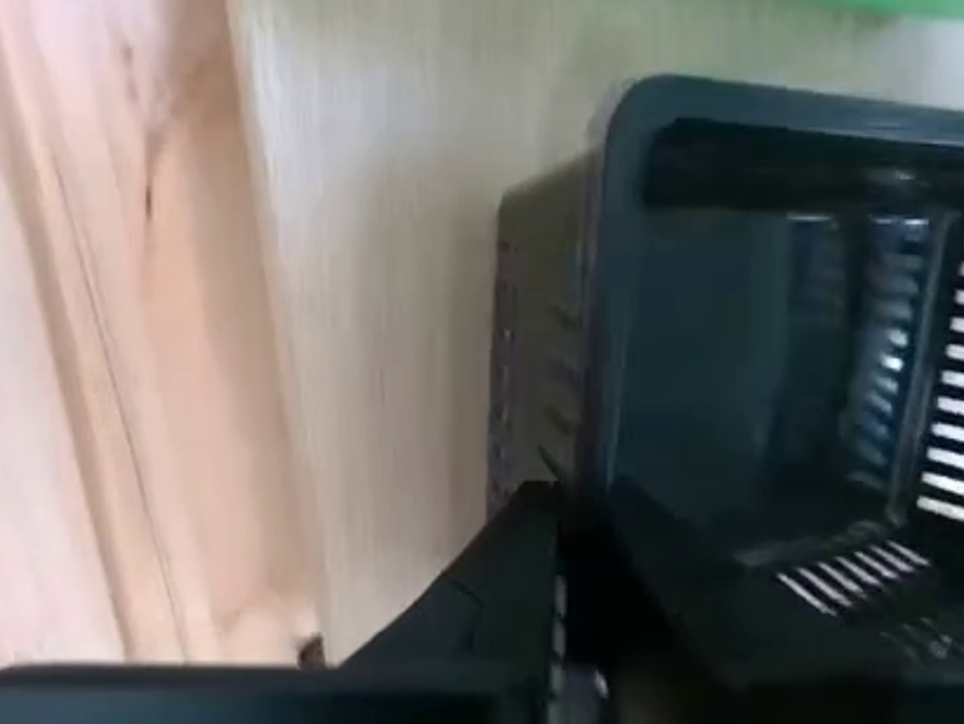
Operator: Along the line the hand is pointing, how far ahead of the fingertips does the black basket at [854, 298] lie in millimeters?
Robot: 104
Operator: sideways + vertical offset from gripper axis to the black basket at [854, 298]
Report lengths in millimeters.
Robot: 88 right / 5 up
